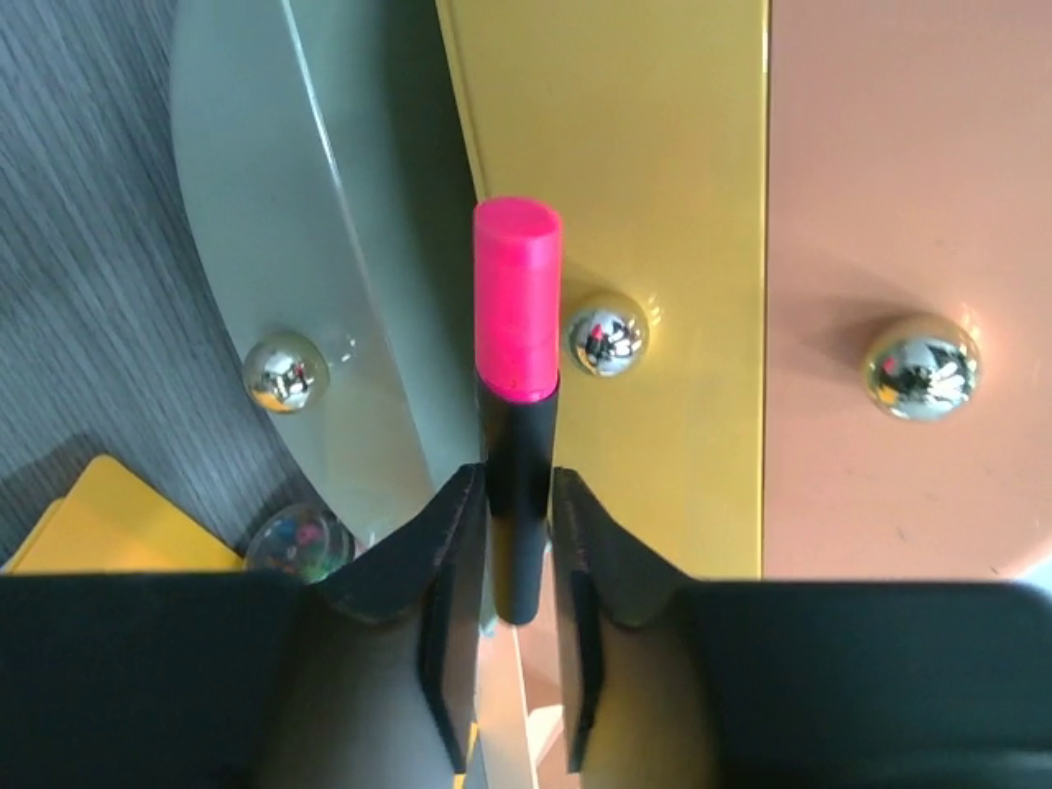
**Question:** The pink cap, length end to end? Measure in millimetres. Leave out the unit.
**Answer:** 37

**Question:** How wide do my fingers need to spread to hold the pink cap? Measure in millimetres. Leave out the unit.
**Answer:** 14

**Question:** Looking at this photo, what's the depth of the pink cap? Measure in millimetres. Leave out the unit.
**Answer:** 103

